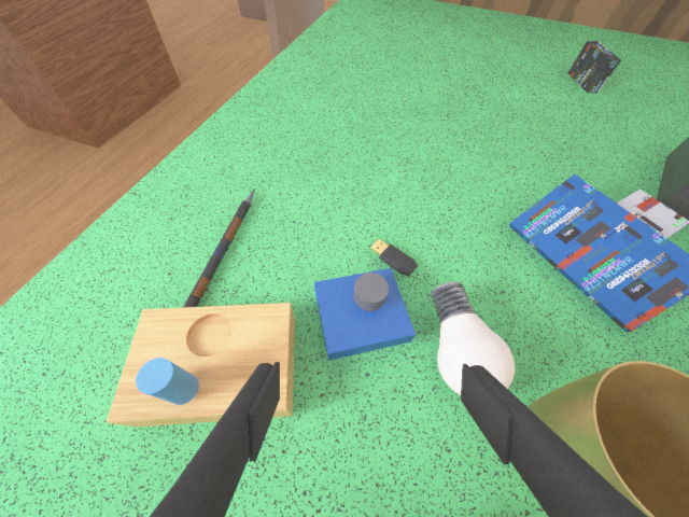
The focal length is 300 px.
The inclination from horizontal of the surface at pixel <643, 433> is 85°.
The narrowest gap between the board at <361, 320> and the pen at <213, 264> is 0.09 m.
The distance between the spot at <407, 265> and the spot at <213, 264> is 0.17 m.
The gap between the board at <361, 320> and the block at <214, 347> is 0.02 m.
